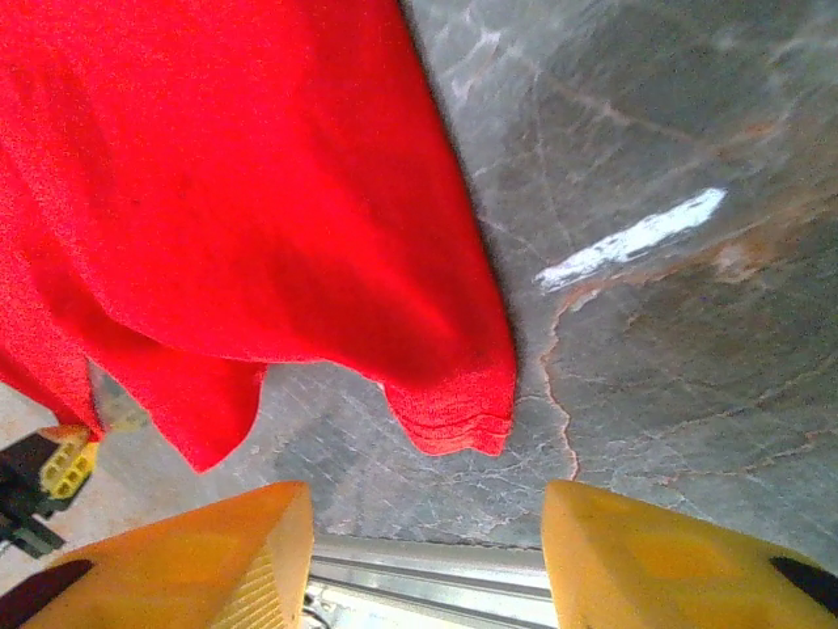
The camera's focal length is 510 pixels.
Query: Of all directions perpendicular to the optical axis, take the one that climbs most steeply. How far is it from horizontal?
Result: 53 degrees
